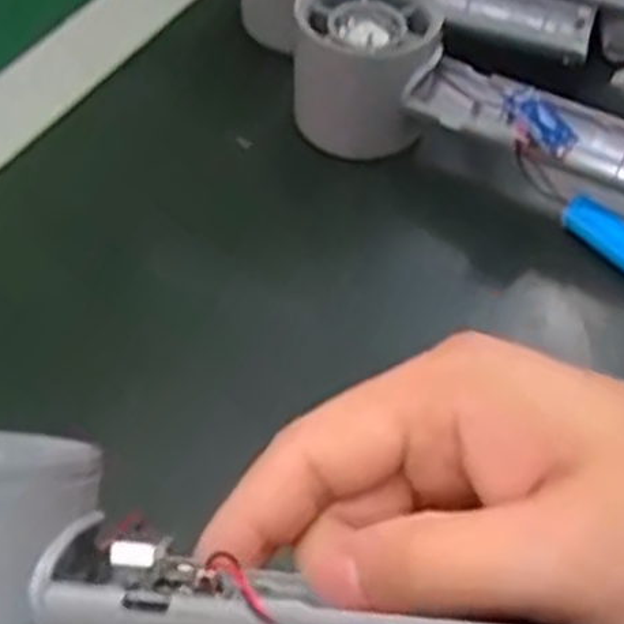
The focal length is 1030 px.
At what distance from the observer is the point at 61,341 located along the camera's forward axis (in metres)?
0.382

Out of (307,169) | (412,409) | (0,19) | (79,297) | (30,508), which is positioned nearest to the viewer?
(30,508)

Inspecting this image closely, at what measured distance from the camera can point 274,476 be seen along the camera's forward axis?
0.231 meters

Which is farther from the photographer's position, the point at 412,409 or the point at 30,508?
the point at 412,409

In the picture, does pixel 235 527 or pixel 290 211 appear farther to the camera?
pixel 290 211

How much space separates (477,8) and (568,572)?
0.308 meters

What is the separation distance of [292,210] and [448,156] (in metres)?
0.074

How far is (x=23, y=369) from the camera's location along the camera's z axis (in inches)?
15.15

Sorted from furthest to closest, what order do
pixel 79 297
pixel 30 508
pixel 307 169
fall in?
pixel 307 169 > pixel 79 297 > pixel 30 508

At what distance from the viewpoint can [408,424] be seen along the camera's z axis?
228 mm

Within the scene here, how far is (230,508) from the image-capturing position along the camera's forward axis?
0.756ft

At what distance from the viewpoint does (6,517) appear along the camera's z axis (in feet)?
0.643

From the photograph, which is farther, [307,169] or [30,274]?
[307,169]

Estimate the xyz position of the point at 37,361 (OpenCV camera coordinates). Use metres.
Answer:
(-0.100, 0.018, 0.384)

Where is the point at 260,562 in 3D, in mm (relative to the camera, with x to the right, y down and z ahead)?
(-11, 55, 231)

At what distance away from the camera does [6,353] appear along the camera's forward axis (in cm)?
38.7

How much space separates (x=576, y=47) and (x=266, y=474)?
27.6 centimetres

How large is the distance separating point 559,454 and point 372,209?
221 millimetres

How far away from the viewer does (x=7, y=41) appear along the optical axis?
1039 mm

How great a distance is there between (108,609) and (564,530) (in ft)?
0.297

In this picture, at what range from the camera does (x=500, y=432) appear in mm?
222

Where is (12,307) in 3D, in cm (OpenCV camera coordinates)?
(-11.0, -0.2, 38.7)

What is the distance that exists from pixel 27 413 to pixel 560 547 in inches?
9.28
